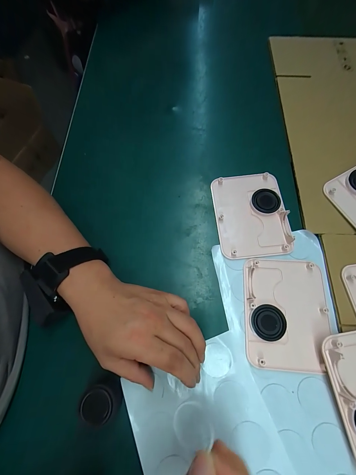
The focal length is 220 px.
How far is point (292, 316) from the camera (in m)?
0.26
